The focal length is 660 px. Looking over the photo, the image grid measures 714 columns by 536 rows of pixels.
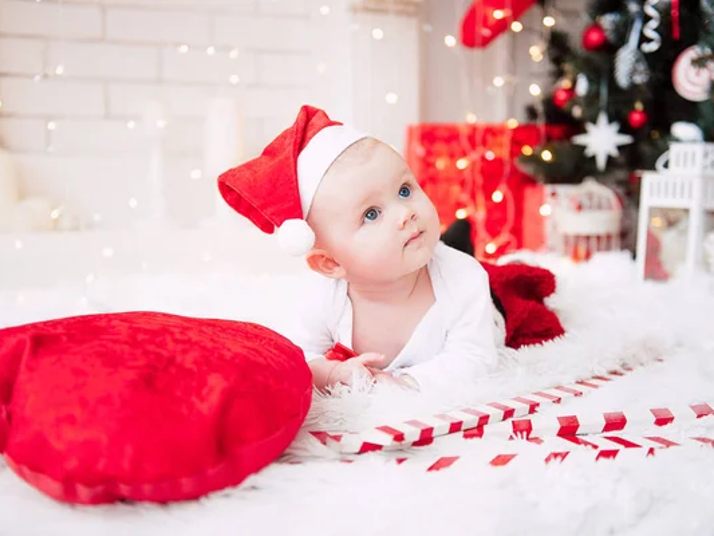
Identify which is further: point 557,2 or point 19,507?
point 557,2

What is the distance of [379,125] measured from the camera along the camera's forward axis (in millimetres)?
2157

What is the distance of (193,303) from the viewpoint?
1323 millimetres

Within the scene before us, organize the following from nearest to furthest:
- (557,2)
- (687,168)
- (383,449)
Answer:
(383,449) < (687,168) < (557,2)

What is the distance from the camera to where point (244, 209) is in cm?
87

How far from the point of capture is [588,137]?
6.53 ft

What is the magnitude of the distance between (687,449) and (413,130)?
1.54m

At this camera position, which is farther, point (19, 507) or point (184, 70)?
point (184, 70)

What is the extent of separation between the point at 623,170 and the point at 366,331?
1427 millimetres

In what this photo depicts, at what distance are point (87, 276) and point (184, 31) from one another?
0.84 metres

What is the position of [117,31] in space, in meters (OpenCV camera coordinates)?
(-0.72, -0.71, 2.02)

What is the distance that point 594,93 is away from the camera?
199 centimetres

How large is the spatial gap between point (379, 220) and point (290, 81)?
1.49 meters

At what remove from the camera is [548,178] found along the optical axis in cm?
211

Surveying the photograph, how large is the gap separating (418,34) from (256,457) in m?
1.86

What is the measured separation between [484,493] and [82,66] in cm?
188

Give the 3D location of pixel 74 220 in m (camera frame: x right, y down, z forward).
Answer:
(-0.83, -0.14, 1.97)

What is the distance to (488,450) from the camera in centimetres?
67

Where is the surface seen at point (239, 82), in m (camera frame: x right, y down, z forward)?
(-0.38, -0.60, 2.15)

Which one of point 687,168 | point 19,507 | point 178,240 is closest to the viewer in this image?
point 19,507

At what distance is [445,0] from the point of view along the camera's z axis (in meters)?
2.26

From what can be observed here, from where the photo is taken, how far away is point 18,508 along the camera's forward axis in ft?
1.84

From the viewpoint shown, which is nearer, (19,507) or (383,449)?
(19,507)
